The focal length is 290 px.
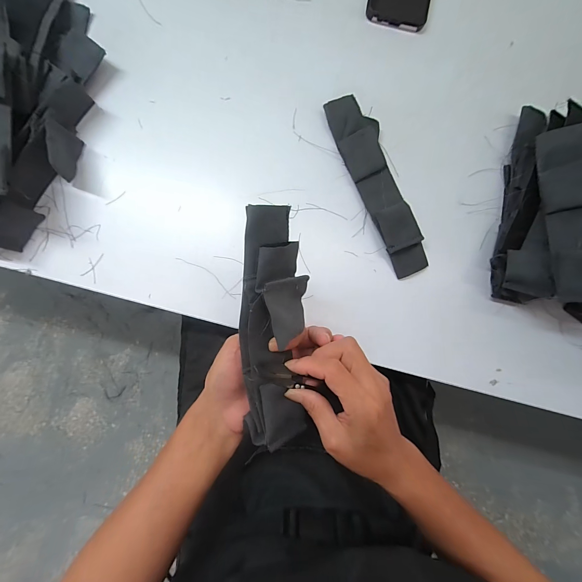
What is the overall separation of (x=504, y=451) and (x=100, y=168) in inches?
58.07

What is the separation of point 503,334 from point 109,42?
1.974 feet

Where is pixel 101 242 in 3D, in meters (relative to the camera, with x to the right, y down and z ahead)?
(-0.226, -0.057, 0.349)

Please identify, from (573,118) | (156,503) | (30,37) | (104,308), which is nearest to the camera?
(156,503)

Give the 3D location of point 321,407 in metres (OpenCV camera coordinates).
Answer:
(0.025, 0.094, 0.237)

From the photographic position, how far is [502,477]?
1118 millimetres

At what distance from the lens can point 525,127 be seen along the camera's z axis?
36.6 centimetres

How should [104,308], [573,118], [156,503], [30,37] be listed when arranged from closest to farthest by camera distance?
1. [156,503]
2. [30,37]
3. [573,118]
4. [104,308]

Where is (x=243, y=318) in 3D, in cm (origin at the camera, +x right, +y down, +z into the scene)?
(-3.7, 2.1, 22.9)

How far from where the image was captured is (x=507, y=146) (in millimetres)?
379

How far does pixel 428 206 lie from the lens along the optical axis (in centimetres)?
37.1

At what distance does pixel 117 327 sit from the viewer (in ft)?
3.611

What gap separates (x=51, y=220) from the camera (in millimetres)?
347

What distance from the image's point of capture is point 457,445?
1115 mm

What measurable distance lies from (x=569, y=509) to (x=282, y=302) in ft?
5.263

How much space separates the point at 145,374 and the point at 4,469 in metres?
0.657

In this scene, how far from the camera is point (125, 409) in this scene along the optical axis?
110.1 cm

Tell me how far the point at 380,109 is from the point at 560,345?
382mm

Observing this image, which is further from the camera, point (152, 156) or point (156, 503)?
point (152, 156)

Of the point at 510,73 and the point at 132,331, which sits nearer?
the point at 510,73

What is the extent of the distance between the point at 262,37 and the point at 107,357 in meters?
1.143

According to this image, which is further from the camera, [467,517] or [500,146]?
[500,146]

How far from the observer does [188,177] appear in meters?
0.360
